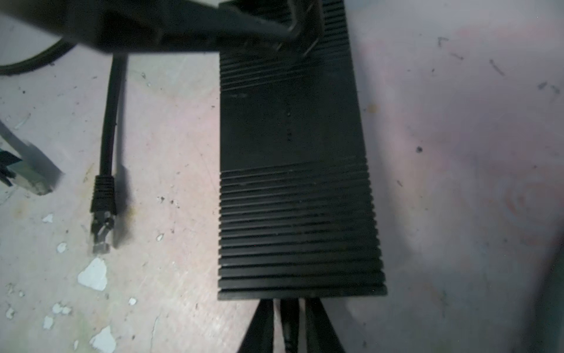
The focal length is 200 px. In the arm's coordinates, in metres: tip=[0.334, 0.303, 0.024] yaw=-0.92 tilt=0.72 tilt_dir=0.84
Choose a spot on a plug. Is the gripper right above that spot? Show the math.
Plug: pixel (288, 318)
Spot straight below the gripper: (287, 293)
Error right in the picture ≈ 0.004 m
Error up in the picture ≈ -0.004 m
Picture right, in the arm's axes = (cos(yaw), sin(yaw)) = (cos(-0.92), sin(-0.92)) = (0.606, -0.796)
Picture up, in the arm's axes = (-sin(yaw), cos(yaw)) = (0.796, 0.606)
Move = error right × picture right + error up × picture up = 0.004 × (0.606, -0.796) + (-0.004) × (0.796, 0.606) = (-0.001, -0.006) m
Goal = tip + move = (0.334, 0.303) + (-0.001, -0.006) = (0.333, 0.297) m
Length of the move = √((-0.001)² + (-0.006)²) = 0.006 m
Lined up (within 0.02 m)? 0.006 < 0.02, so yes
